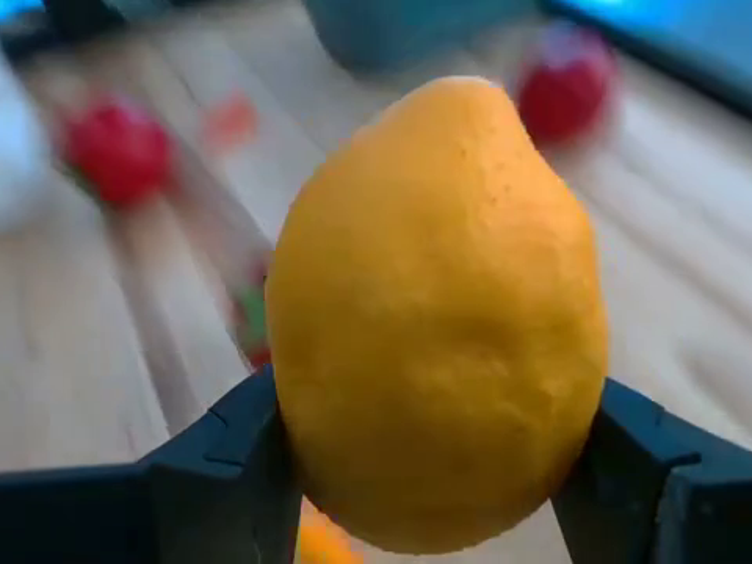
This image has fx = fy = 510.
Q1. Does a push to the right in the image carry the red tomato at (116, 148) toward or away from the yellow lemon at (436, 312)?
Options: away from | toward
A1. toward

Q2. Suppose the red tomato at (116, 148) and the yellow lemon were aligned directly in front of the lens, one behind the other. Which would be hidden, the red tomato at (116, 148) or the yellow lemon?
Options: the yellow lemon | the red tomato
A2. the red tomato

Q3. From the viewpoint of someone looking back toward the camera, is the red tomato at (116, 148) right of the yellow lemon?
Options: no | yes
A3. yes

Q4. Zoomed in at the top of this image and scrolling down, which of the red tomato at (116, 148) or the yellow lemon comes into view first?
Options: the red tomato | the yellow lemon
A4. the red tomato

